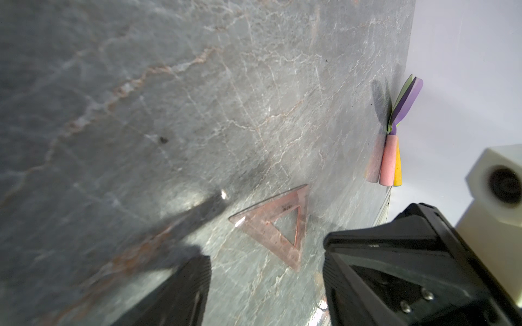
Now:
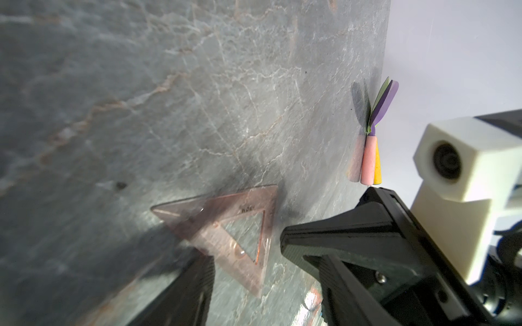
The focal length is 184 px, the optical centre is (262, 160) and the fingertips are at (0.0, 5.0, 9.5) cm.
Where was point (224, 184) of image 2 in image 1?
[247, 157]
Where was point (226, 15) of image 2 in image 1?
[255, 0]
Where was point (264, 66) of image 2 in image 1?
[287, 50]
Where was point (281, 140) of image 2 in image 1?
[300, 124]
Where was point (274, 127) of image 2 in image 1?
[294, 110]
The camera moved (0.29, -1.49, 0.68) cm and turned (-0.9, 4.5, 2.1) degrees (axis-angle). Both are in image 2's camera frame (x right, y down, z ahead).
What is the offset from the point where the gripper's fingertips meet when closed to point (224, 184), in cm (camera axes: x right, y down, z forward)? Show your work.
In image 1: (247, 157)
Lens distortion: small
Corrected for the turn = (247, 157) rotated by (0.9, -4.5, -2.1) degrees = (232, 155)
Disparity in y = 155 - 184 = -29 px
Pixels from centre = 155 - 160 = -5 px
Depth = (focal length * move down - pixels from centre * move ahead) / disparity = (184 * (-1.49) - (-5) * 0.68) / (-29) = (-274.16 - (-3.4)) / (-29) = -270.76 / (-29) = 9.3 cm
Right of the camera = (x - centre x) * depth / focal length = (224 - 262) * 9.3 / 184 = -1.9 cm
Down from the camera = (y - centre y) * depth / focal length = (184 - 160) * 9.3 / 184 = 1.2 cm
Offset = (right, down, depth) - fingertips = (-1.9, 1.2, 9.3) - (0.0, 5.0, 9.5) = (-1.9, -3.8, -0.2) cm
Between the fingers? no
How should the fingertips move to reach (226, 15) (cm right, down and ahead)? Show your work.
In image 1: (255, 0)
Lens distortion: small
Corrected for the turn = (255, 0) rotated by (0.9, -4.5, -2.1) degrees = (234, -6)
Disparity in y = -6 - 15 = -21 px
Pixels from centre = -6 - 160 = -166 px
Depth = (focal length * move down - pixels from centre * move ahead) / disparity = (184 * (-1.49) - (-166) * 0.68) / (-21) = (-274.16 - (-112.88)) / (-21) = -161.28 / (-21) = 7.7 cm
Right of the camera ≈ -1.5 cm
Down from the camera ≈ -5.7 cm
Offset = (right, down, depth) - fingertips = (-1.5, -5.7, 7.7) - (0.0, 5.0, 9.5) = (-1.5, -10.7, -1.8) cm
Between the fingers? no
